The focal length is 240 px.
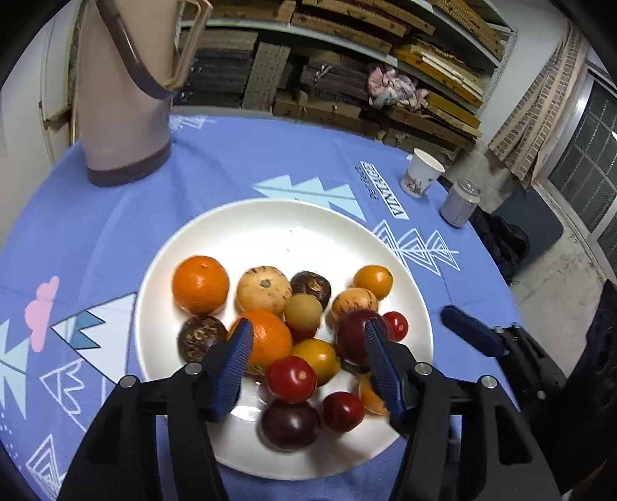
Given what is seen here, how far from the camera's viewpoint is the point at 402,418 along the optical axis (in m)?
0.060

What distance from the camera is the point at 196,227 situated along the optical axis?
202 mm

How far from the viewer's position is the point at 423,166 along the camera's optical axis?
1.271 ft

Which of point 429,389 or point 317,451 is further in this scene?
point 317,451

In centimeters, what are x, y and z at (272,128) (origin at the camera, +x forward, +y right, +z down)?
(45.3, -8.1, -29.2)

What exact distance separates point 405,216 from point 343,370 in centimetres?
29.6

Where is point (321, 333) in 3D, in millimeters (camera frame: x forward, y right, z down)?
(204, 11, 63)

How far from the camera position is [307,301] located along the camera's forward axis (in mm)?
163

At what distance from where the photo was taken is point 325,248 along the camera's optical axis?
0.865 ft

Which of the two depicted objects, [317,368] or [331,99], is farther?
[331,99]

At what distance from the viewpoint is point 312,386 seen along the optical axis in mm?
126

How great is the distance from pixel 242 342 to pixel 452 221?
464mm

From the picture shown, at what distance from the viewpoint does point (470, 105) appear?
104.9 centimetres

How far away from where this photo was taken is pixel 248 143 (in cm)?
38.4

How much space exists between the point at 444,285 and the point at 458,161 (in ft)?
5.349

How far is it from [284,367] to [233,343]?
4.3 cm

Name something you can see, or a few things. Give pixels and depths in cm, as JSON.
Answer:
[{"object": "plate", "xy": [278, 223], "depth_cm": 25.6}]

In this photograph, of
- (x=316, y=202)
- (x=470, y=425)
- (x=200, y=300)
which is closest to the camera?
(x=470, y=425)
